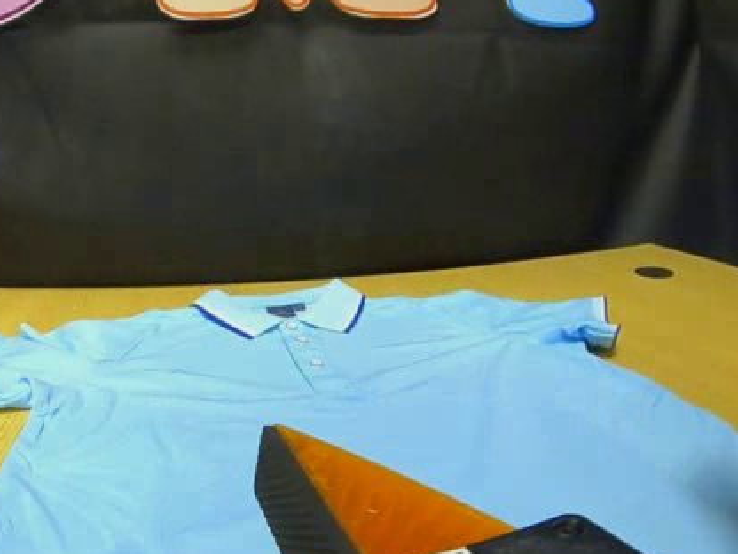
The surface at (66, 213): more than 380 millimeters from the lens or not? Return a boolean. True
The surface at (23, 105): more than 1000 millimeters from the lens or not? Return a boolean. False
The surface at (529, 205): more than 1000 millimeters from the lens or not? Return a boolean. False
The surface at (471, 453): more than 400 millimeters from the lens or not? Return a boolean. False
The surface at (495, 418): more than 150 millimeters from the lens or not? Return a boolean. True
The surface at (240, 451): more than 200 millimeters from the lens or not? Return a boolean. True
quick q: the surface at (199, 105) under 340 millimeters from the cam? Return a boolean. False
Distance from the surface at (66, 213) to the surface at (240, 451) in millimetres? 421 millimeters.
